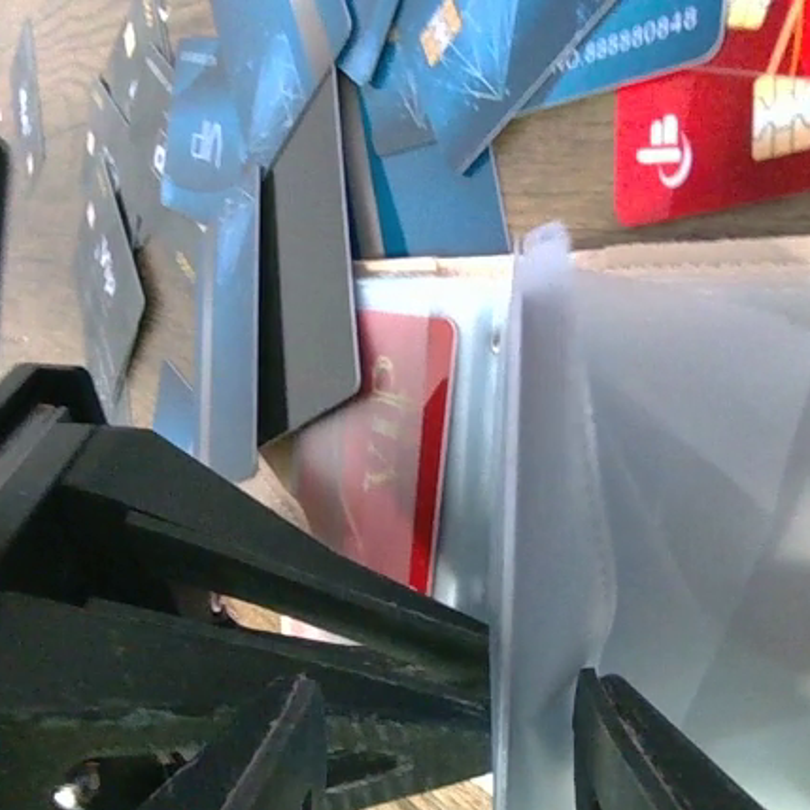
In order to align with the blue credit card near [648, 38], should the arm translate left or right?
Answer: Right, judging by the image.
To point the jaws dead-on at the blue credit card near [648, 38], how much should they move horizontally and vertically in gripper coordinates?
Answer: The gripper should go 0.030 m right and 0.081 m up.
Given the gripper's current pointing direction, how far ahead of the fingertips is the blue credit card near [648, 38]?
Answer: About 0.054 m, forward only.
